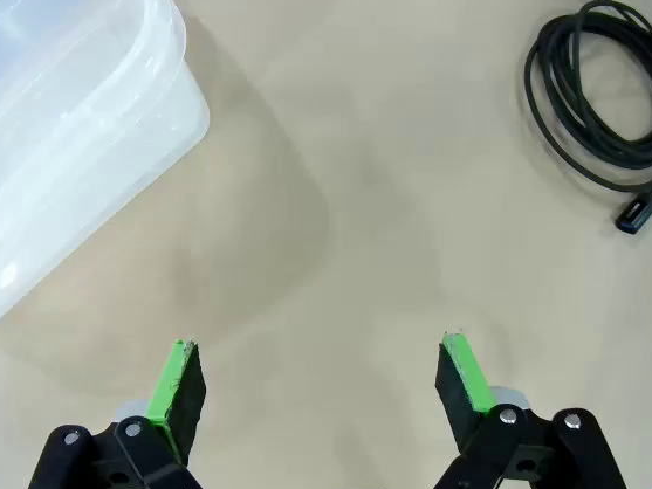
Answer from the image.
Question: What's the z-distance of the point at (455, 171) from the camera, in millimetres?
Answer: Somewhere near 241 millimetres.

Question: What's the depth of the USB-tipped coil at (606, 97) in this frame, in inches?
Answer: 9.2 inches.

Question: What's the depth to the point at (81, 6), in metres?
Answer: I'd estimate 0.257 metres.

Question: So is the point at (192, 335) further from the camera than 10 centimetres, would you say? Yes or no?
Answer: yes

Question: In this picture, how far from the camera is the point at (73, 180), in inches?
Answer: 6.6 inches from the camera.

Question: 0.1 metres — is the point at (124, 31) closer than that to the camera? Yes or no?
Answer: no

